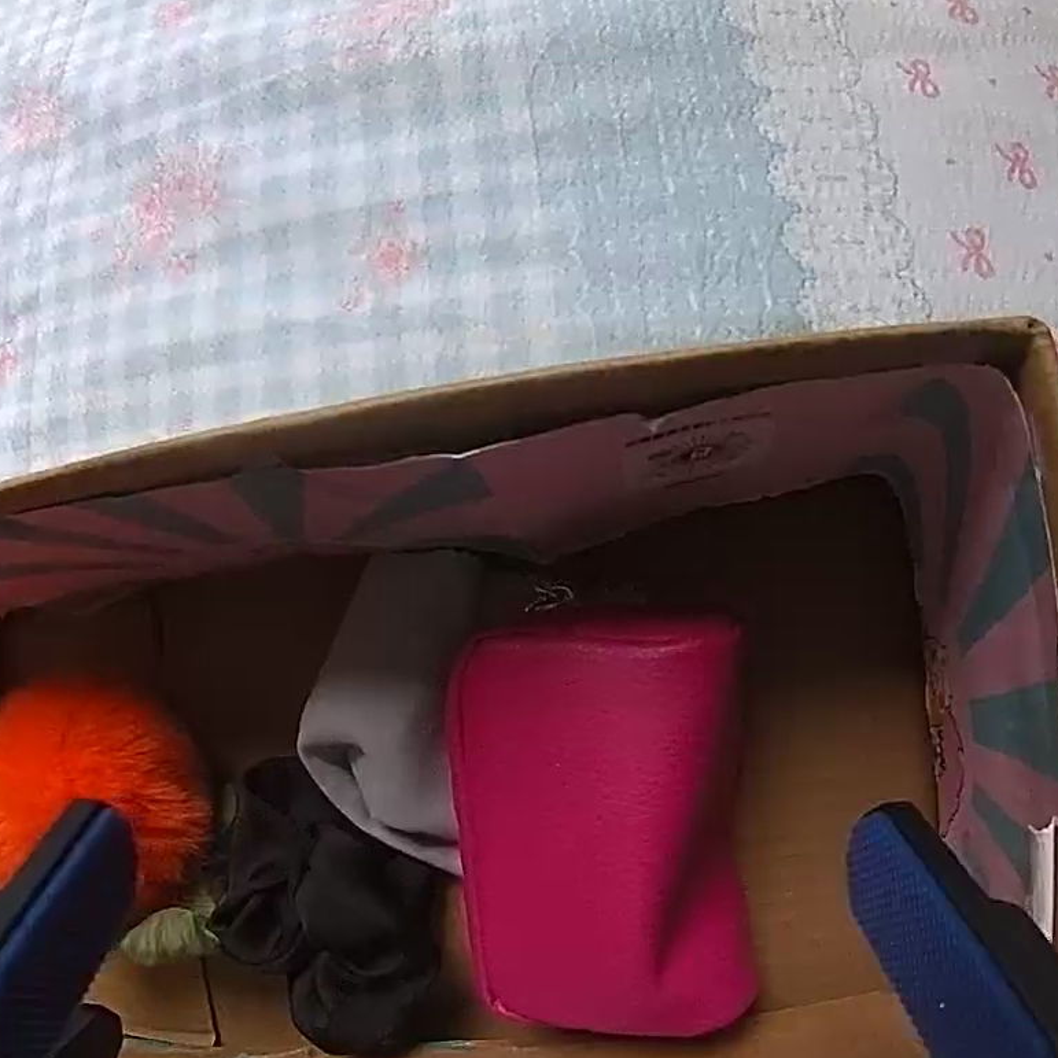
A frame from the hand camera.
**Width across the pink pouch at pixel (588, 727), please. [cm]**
6.0 cm

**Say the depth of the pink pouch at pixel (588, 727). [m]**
0.173 m

